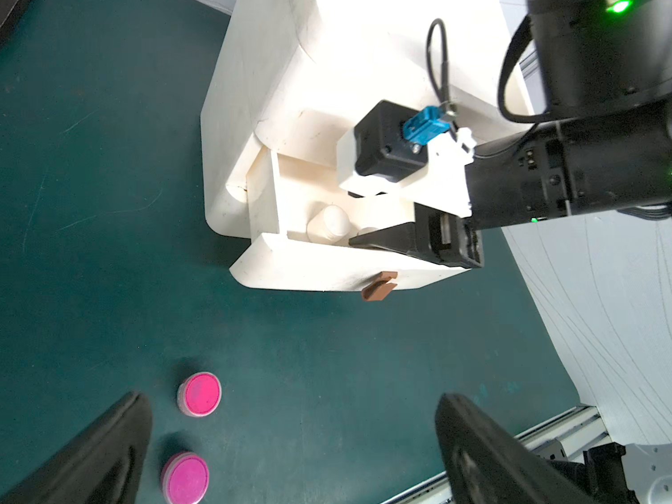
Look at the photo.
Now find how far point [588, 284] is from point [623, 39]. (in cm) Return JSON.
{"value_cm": 70.1}
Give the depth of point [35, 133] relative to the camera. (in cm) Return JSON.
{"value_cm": 26.0}
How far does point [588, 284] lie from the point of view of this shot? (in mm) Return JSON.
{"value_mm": 715}
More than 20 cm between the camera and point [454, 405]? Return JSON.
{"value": false}
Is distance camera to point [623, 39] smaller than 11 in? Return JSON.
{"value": true}
